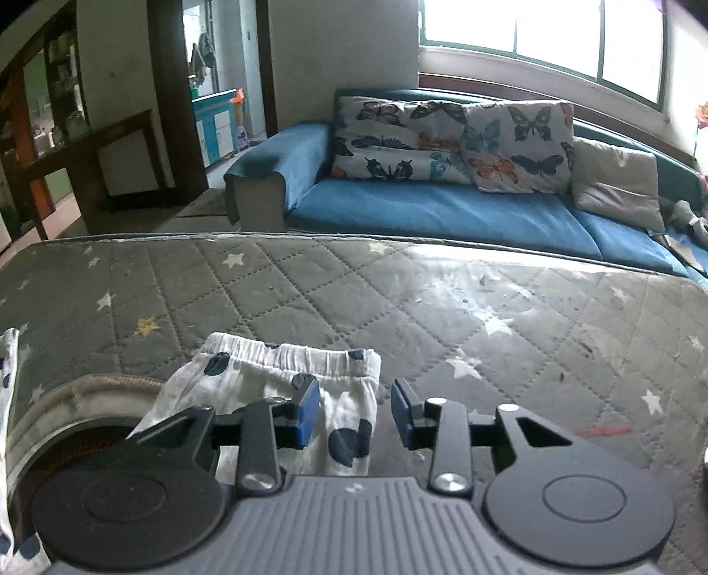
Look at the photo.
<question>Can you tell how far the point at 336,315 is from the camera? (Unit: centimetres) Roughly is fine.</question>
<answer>24 cm</answer>
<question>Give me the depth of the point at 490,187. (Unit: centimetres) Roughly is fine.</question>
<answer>124 cm</answer>
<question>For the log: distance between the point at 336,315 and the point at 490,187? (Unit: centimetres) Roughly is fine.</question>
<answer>126 cm</answer>
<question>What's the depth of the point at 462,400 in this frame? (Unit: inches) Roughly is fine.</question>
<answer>7 in</answer>
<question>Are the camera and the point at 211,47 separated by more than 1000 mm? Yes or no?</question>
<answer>yes</answer>
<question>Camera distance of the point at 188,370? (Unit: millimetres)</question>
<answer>169 mm</answer>
